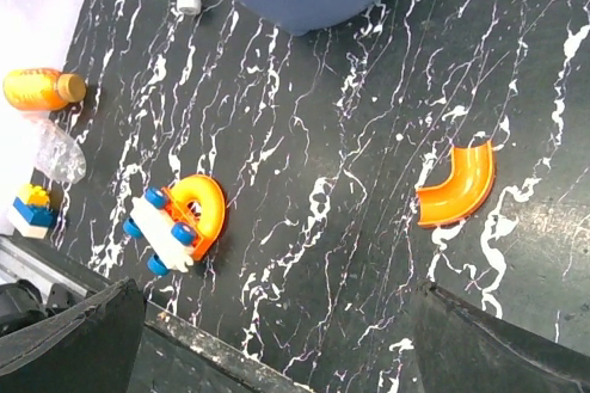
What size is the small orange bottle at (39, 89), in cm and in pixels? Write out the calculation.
True size ≈ 12.4 cm
Edge pixels: (4, 89), (85, 89)
Size in pixels = 85 − 4 = 81 px
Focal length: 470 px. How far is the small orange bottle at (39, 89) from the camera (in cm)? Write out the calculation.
Distance from the camera = focal length × true size / size in pixels = 470 × 12.4 / 81 = 72.0 cm
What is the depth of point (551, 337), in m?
0.351
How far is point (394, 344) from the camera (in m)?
0.414
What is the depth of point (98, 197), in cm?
66.8
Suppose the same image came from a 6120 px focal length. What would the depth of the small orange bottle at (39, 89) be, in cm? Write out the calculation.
Distance from the camera = focal length × true size / size in pixels = 6120 × 12.4 / 81 = 936.9 cm
